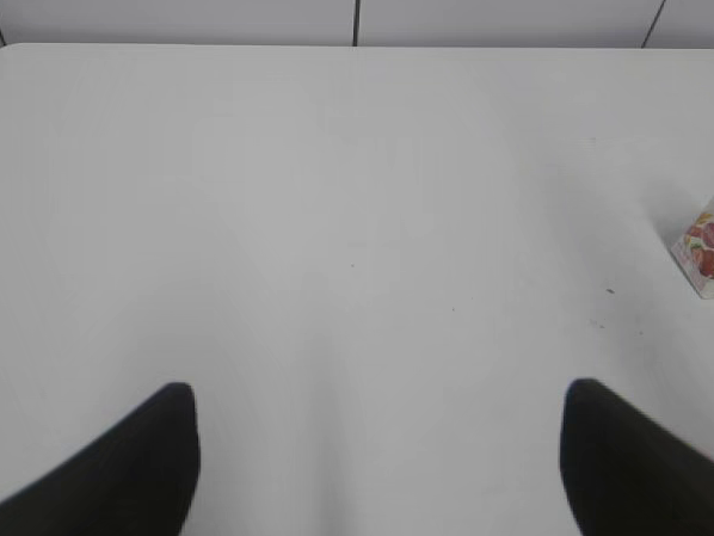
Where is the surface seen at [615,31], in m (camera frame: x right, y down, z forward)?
(0.311, -0.284, 0.697)

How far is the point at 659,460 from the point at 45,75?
67.8cm

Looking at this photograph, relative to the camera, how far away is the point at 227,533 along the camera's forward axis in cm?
33.7

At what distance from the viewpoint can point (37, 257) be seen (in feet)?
1.50

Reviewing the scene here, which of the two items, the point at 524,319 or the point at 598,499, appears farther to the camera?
the point at 524,319

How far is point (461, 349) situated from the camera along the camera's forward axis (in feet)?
1.39

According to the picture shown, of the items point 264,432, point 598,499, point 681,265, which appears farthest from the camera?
point 681,265

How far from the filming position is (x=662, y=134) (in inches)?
23.99

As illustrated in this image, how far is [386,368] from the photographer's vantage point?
41.0cm

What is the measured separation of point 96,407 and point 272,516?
0.439 ft

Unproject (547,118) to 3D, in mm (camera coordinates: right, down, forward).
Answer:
(203, -159, 620)

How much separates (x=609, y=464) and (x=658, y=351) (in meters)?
0.38

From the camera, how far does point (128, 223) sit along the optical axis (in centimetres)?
48.4

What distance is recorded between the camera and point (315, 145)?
56.8 cm

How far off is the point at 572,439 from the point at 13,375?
15.16 inches

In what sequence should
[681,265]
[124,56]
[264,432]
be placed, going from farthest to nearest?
[124,56]
[681,265]
[264,432]

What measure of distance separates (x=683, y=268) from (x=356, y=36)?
43.1cm

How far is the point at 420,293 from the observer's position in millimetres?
455

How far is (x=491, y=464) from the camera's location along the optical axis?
0.37m

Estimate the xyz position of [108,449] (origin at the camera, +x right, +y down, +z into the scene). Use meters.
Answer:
(-0.038, 0.028, 0.092)

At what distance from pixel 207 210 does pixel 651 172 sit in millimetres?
422

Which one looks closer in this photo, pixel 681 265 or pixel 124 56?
pixel 681 265

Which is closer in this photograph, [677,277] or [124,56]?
[677,277]
